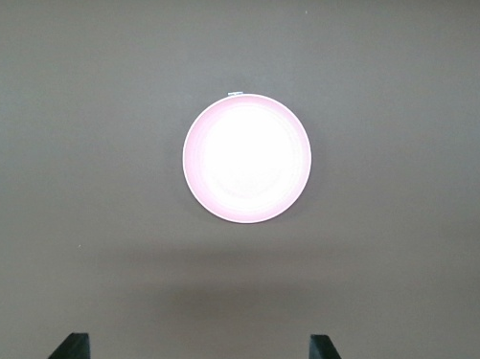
the pink plate seen at (245, 159) depth estimate: 23.3 in
the pink plate seen at (245, 159) width (real): 7.8 in
